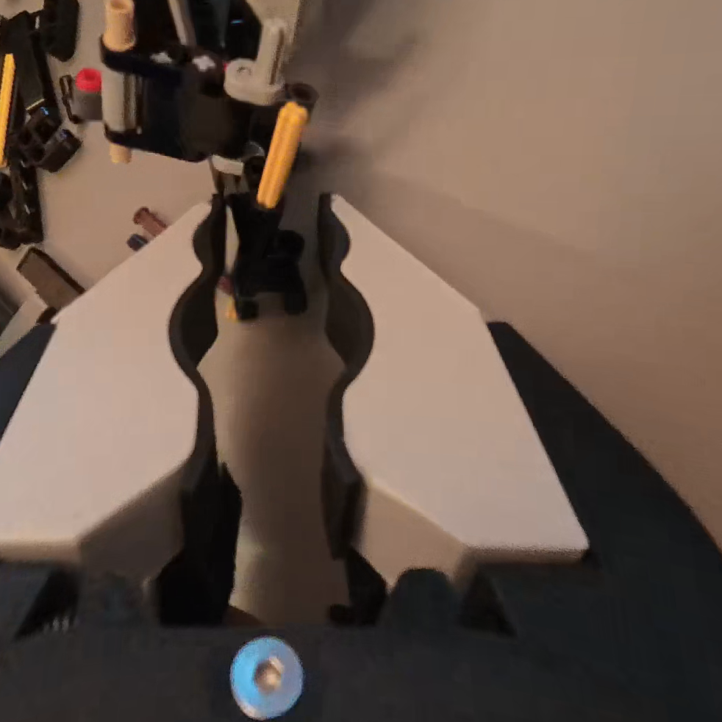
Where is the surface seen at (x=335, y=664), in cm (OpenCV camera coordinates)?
(-0.3, 2.5, 5.5)

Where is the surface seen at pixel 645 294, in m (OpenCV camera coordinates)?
(0.059, -0.016, 0.135)

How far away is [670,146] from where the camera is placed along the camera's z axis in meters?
0.134

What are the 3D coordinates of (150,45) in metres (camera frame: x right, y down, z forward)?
(-0.049, -0.073, 0.121)

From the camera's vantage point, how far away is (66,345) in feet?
0.277

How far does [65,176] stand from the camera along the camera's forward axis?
0.556ft

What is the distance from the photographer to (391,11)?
0.147 meters

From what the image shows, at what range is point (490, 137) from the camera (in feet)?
0.465

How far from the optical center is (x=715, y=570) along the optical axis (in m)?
0.071

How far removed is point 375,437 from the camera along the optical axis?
0.258 feet

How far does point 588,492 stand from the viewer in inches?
3.01

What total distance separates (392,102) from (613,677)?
0.128 meters

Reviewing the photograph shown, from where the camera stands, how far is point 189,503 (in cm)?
7.3

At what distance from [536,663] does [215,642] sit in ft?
0.089
